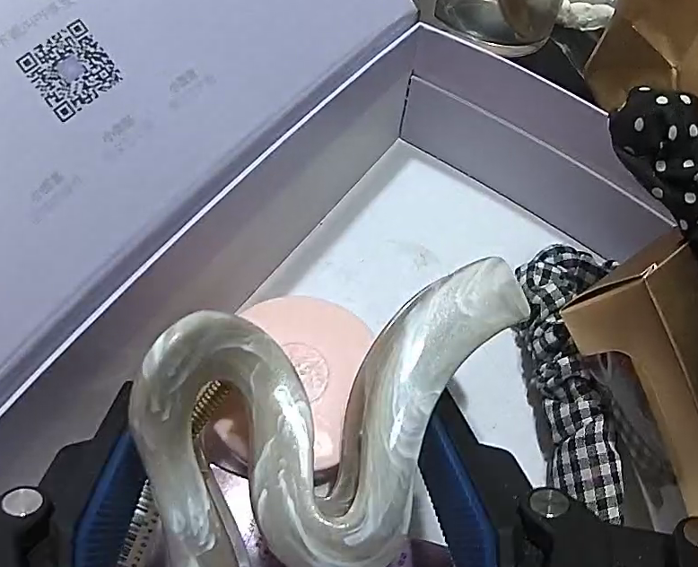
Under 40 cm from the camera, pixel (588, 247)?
yep

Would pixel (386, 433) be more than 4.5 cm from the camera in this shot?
yep

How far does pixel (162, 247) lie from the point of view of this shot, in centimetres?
It's 12.0 cm away.

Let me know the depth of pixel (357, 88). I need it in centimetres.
Estimated at 15.8 cm.

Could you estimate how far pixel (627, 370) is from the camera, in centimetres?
I'd say 12.8 cm.

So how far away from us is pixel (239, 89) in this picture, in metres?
The camera is 0.129 m from pixel (239, 89).

